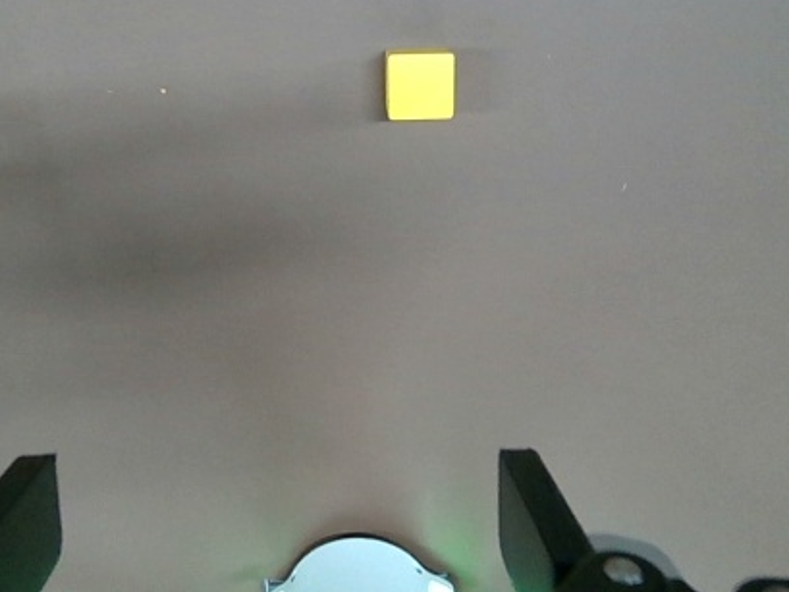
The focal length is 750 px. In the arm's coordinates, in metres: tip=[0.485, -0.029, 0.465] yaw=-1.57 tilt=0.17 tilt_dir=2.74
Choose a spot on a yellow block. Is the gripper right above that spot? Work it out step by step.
Yellow block: pixel (421, 76)
Spot straight below the gripper: (346, 115)
Gap right in the picture ≈ 0.058 m
Gap up in the picture ≈ 0.036 m
Picture right, in the arm's axes = (cos(yaw), sin(yaw)) = (cos(-1.57), sin(-1.57)) = (0.001, -1.000)
Picture up, in the arm's axes = (-sin(yaw), cos(yaw)) = (1.000, 0.001)
Move = gap right × picture right + gap up × picture up = 0.058 × (0.001, -1.000) + 0.036 × (1.000, 0.001) = (0.036, -0.058) m
Target = tip + move = (0.485, -0.029) + (0.036, -0.058) = (0.521, -0.087) m
Length of the move = √(0.036² + (-0.058)²) = 0.068 m
Lined up (within 0.02 m)? 0.068 ≥ 0.02, so no
